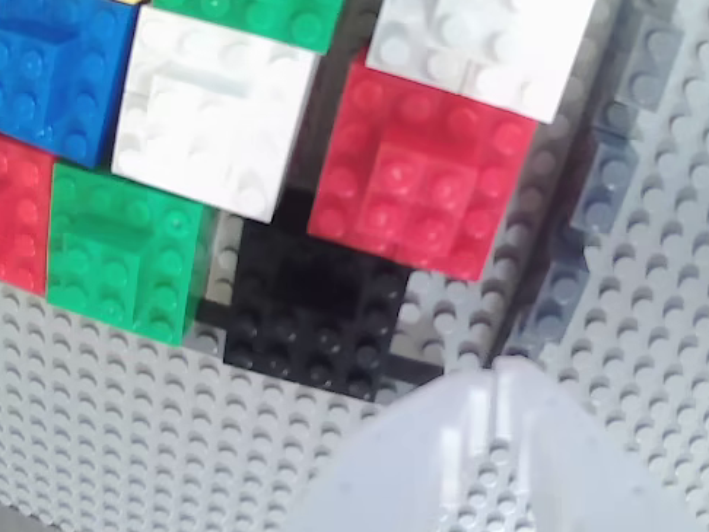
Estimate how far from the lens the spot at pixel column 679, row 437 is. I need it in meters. 0.181m from the camera.
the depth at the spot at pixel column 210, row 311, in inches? 6.8in, roughly.
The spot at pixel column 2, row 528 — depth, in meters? 0.240m or so.
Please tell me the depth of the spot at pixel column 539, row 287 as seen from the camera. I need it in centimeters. Roughly 14.6cm.
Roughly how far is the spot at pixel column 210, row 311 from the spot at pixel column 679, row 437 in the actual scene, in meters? Somewhere around 0.117m.
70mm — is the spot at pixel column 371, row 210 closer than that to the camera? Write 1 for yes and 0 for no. 0
